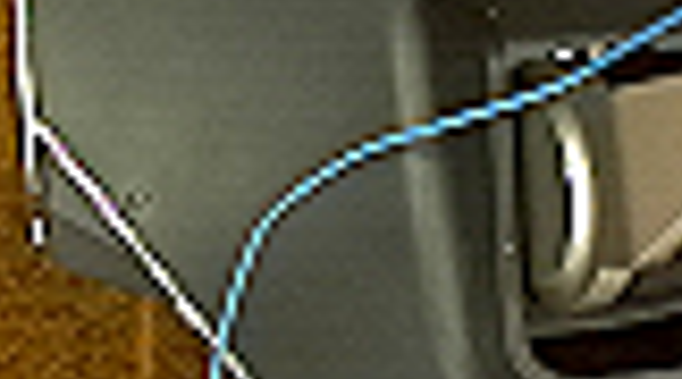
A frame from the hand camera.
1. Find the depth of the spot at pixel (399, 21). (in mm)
406
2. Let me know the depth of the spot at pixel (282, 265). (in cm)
39.5
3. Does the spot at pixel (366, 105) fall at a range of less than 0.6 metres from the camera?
Yes
